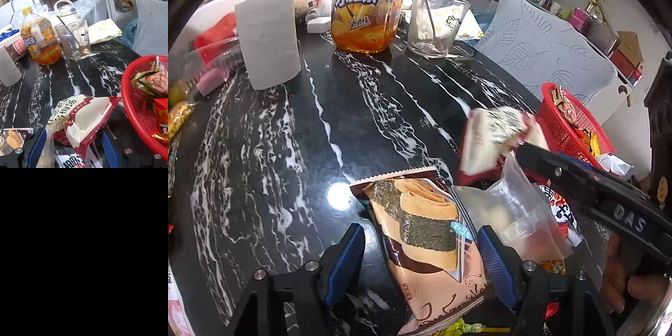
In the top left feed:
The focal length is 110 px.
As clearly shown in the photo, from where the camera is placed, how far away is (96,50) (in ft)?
1.08

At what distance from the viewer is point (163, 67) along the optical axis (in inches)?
5.03

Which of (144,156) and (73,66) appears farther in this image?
(73,66)

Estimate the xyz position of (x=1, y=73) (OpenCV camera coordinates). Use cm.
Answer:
(-25.4, -4.4, 26.5)

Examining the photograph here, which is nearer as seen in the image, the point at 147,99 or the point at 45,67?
the point at 147,99

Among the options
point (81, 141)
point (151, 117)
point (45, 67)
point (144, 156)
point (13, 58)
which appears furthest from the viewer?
point (13, 58)

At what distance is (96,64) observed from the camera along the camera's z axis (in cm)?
27.0

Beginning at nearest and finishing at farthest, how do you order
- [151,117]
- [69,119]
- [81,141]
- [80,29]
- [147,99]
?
1. [81,141]
2. [69,119]
3. [151,117]
4. [147,99]
5. [80,29]

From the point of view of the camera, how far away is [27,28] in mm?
237

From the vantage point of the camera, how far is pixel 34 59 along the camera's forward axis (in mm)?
329

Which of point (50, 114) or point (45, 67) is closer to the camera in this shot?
point (50, 114)

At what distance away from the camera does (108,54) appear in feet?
0.98

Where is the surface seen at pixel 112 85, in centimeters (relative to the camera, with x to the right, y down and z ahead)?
(5.6, 0.2, 20.7)

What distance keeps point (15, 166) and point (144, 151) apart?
0.487 ft

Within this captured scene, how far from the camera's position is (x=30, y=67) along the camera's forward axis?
35.8cm

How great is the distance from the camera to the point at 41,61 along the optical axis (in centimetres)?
31.6

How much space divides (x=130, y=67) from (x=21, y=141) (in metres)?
0.20

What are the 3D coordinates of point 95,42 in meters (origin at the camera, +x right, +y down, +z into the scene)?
(0.042, -0.144, 0.349)

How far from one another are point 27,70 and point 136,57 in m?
0.35

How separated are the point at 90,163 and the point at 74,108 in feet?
0.25

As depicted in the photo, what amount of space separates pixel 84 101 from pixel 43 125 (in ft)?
0.32

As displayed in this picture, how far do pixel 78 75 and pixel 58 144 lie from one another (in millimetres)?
159

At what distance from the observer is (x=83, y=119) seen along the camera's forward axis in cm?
11.3
